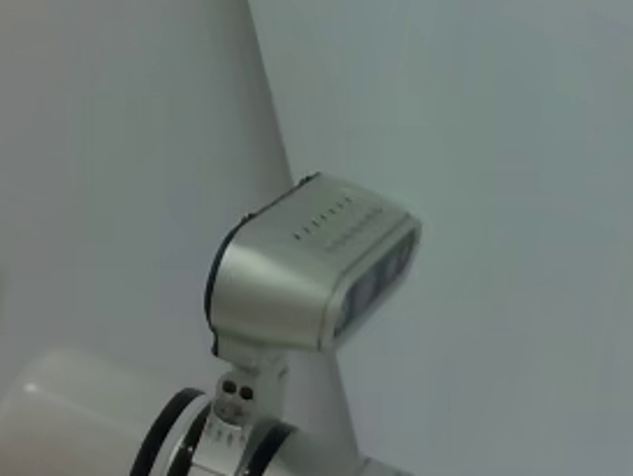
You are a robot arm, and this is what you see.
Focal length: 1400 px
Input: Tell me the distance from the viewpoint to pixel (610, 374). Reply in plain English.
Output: In this image, the depth of pixel (610, 374) is roughly 79 centimetres.
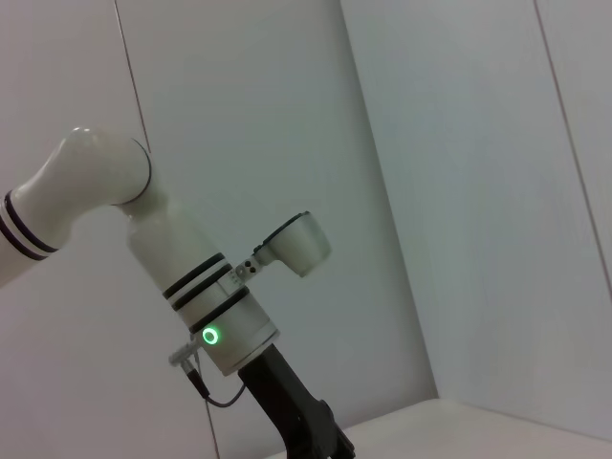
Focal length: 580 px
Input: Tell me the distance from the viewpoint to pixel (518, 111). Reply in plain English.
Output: In this image, the depth of pixel (518, 111) is roughly 71 centimetres.
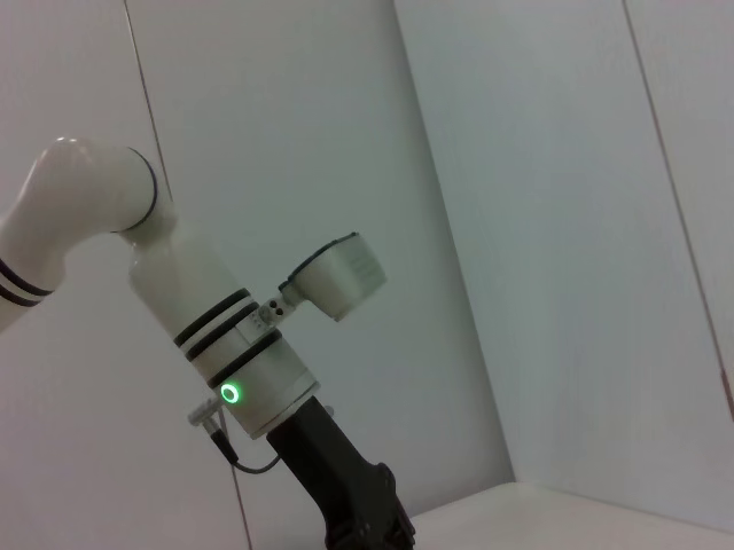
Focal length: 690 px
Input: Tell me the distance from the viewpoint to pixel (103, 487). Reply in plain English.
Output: In this image, the depth of pixel (103, 487) is roughly 87 centimetres.
